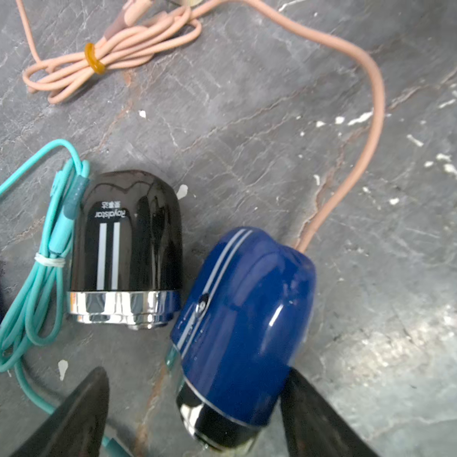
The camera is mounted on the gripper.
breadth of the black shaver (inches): 2
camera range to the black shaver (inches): 4
